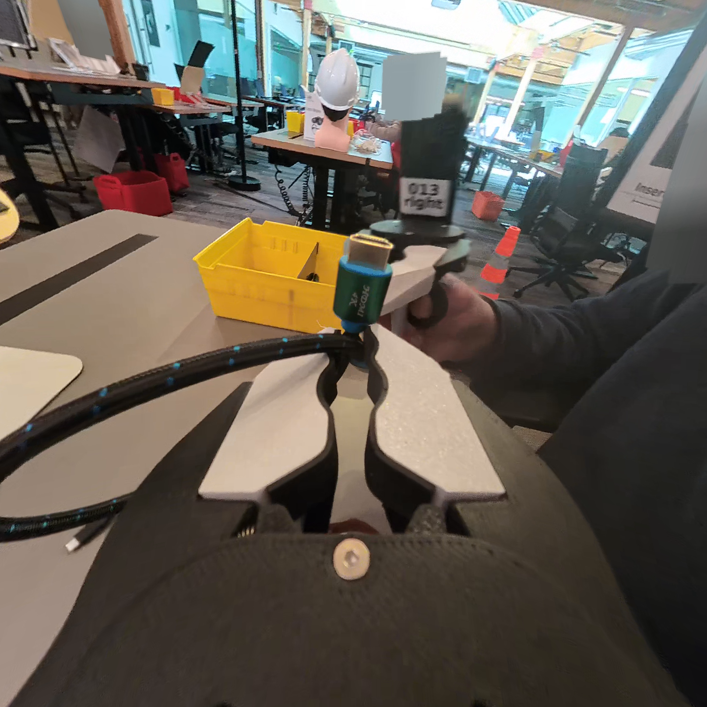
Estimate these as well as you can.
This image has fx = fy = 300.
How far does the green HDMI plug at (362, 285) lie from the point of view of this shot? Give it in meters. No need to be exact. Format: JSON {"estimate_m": 0.10}
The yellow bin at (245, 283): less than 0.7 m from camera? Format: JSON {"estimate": true}
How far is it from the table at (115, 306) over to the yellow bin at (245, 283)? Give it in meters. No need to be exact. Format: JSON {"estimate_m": 0.23}
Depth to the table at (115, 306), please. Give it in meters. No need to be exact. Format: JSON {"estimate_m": 0.48}
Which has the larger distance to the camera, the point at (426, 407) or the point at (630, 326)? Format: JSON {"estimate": "point at (630, 326)"}
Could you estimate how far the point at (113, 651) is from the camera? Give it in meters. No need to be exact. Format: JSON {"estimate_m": 0.04}
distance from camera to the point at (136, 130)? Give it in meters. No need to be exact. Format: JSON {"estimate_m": 2.59}
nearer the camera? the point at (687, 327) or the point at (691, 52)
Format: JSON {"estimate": "point at (687, 327)"}
